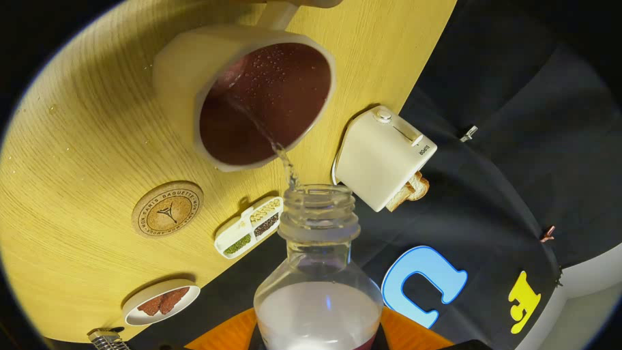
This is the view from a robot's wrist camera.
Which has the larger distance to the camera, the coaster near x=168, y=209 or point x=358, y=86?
The farther one is point x=358, y=86.
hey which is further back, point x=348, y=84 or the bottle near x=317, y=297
Point x=348, y=84.
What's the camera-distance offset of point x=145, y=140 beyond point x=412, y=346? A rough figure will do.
The gap is 8 cm.
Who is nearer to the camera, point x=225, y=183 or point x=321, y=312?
Point x=321, y=312 is closer to the camera.
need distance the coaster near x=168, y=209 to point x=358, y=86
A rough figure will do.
34 cm or so.
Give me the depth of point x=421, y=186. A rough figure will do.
Depth: 45 cm.
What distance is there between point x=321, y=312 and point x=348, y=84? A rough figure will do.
roughly 34 cm
